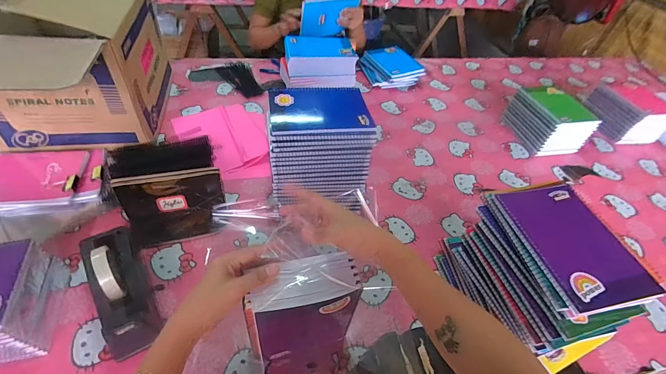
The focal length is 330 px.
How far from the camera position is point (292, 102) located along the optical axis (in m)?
0.684

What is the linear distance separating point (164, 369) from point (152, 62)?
0.885m

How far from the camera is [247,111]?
1.051m

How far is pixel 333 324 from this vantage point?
0.604 meters

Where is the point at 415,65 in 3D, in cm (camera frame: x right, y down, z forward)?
(32.0, -47.1, 127.6)

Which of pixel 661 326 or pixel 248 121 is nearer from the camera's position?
pixel 661 326

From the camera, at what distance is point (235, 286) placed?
0.402 meters

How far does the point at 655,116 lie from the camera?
105.3 cm

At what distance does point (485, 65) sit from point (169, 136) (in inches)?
53.29

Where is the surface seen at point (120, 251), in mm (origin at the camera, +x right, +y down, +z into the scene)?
(-369, 112, 571)

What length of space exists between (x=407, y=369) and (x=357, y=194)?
1.175 feet

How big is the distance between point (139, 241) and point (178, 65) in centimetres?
78.3

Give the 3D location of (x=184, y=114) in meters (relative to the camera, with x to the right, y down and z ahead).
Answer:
(-0.464, -0.229, 1.028)

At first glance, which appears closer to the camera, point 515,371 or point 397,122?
point 515,371

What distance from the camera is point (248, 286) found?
0.409 metres

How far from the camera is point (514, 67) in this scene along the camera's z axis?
1.502 meters

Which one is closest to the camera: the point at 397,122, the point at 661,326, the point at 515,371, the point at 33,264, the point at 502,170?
the point at 515,371

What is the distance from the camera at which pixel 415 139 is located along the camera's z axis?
104.7 cm

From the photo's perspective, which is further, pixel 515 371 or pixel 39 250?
pixel 39 250

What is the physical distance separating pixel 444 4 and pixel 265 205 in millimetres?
2286

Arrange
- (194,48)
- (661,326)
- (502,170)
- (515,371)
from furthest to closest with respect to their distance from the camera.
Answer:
(194,48) > (502,170) > (661,326) > (515,371)

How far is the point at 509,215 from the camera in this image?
0.515 m

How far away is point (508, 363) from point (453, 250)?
0.969ft
